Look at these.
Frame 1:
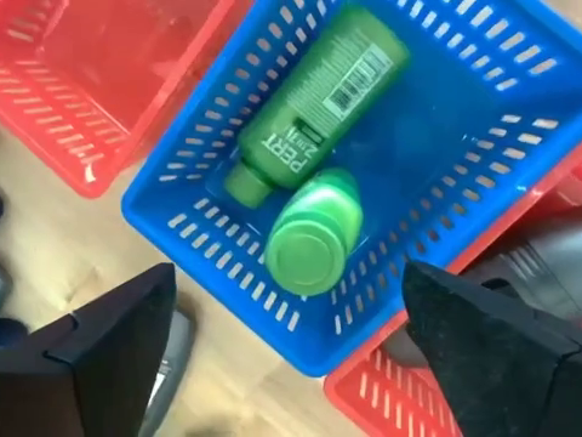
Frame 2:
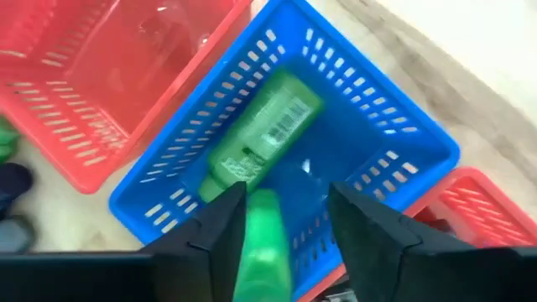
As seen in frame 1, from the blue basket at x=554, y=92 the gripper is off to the left.
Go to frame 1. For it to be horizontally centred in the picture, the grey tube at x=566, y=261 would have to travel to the left.
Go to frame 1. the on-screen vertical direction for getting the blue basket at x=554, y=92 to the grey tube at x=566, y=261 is down
